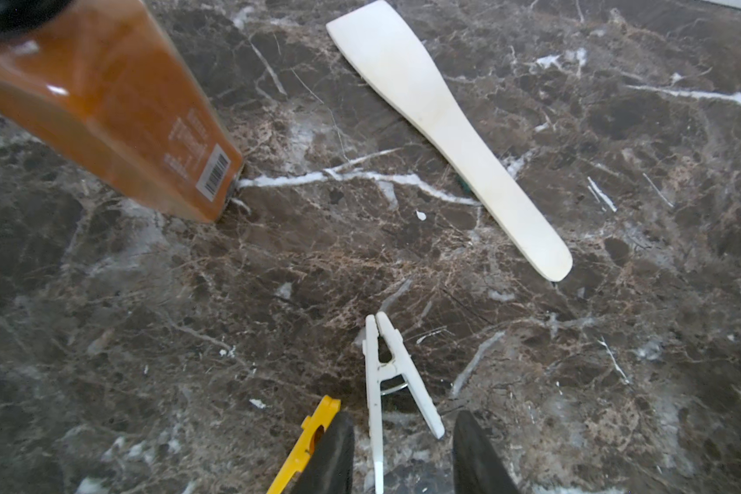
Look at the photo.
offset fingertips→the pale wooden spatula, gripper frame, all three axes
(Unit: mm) 16mm left, then 121mm up, then 172mm forward
